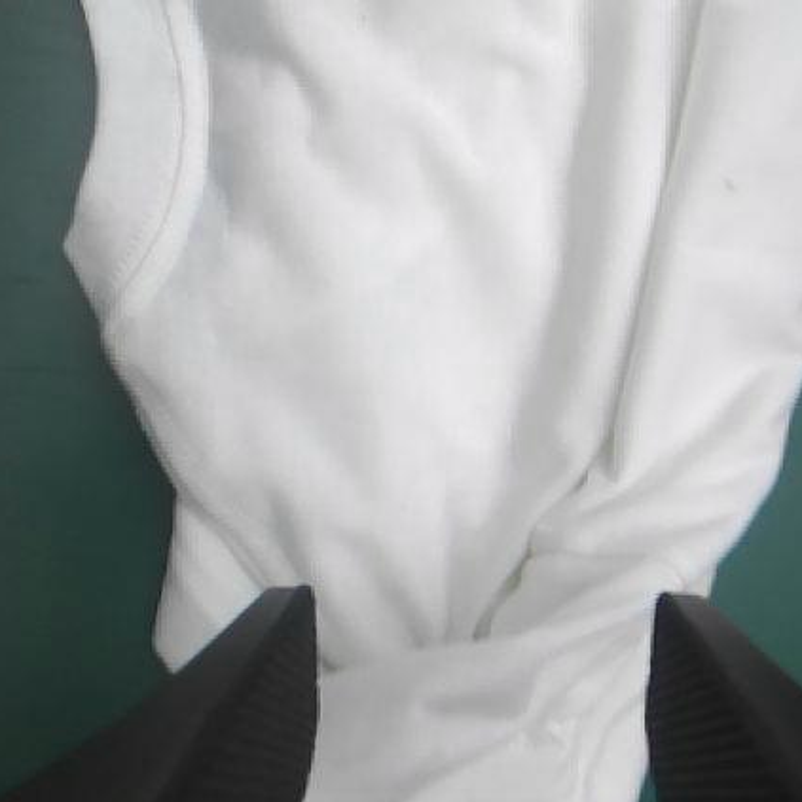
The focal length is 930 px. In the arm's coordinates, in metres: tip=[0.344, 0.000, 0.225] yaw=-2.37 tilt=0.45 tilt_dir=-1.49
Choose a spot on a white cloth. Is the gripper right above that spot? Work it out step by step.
White cloth: at (452, 275)
Spot straight below the gripper: (326, 517)
Offset right in the picture ~ 0.037 m
Offset up in the picture ~ 0.068 m
Picture right, in the arm's axes = (cos(yaw), sin(yaw)) = (cos(-2.37), sin(-2.37)) = (-0.717, -0.697)
Picture up, in the arm's axes = (-sin(yaw), cos(yaw)) = (0.697, -0.717)
Move = offset right * picture right + offset up * picture up = 0.037 * (-0.717, -0.697) + 0.068 * (0.697, -0.717) = (0.021, -0.075) m
Goal = tip + move = (0.344, 0.000) + (0.021, -0.075) = (0.365, -0.075) m
Length of the move = sqrt(0.021**2 + (-0.075)**2) = 0.078 m
Lined up (within 0.02 m)? 0.078 >= 0.02, so no
